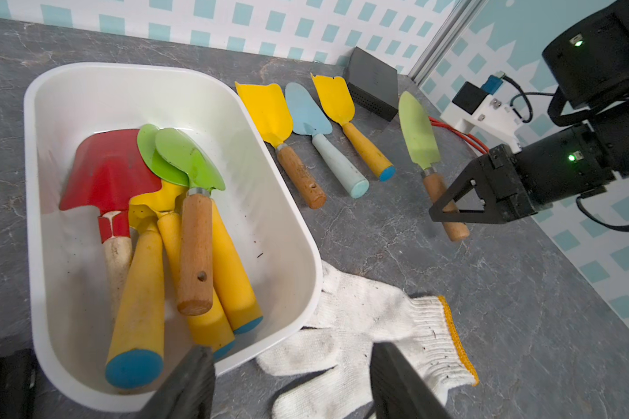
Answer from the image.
How far must I translate sideways so my jaws align with the yellow shovel at (334,96)? A rough figure will do. Say it as you would aloud. Right by seventy-four millimetres.
What vertical jog, in the tool frame, puts the fingertips in line with the yellow shovel at (334,96)? A rough figure will do. Say it as you would aloud. Up by six millimetres.
Which way is the white glove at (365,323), left or right of the gripper jaws? Right.
What left-right shift would put the TCP in line with the red shovel at (110,172)? A rough figure will do. Say it as you would aloud. Left by one hundred thirty-eight millimetres.
Which horizontal and vertical shift centers the end effector on the storage box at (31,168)? A rough figure will do. Say it as you would aloud. Left by one hundred fifty-one millimetres; up by twenty-two millimetres.
How far past the fingertips, in the pointing direction, is the white glove? A rough figure will do. Say it as you would aloud. One hundred twenty-eight millimetres.
